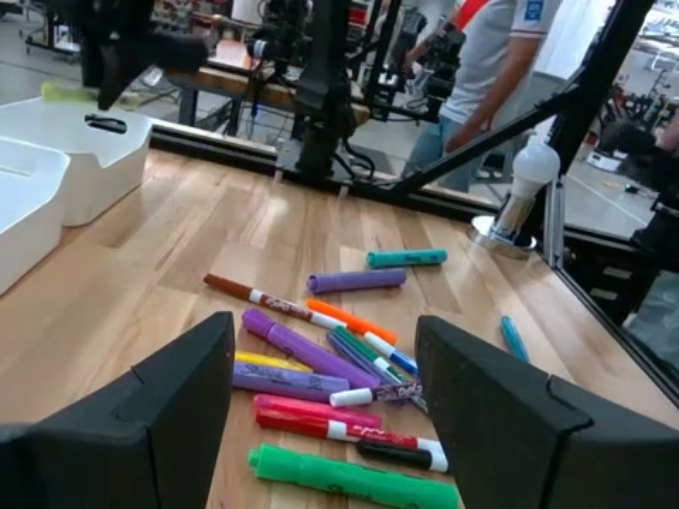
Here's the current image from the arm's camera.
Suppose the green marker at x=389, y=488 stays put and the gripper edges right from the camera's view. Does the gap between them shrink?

yes

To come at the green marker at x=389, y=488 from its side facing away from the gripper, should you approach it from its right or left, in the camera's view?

right

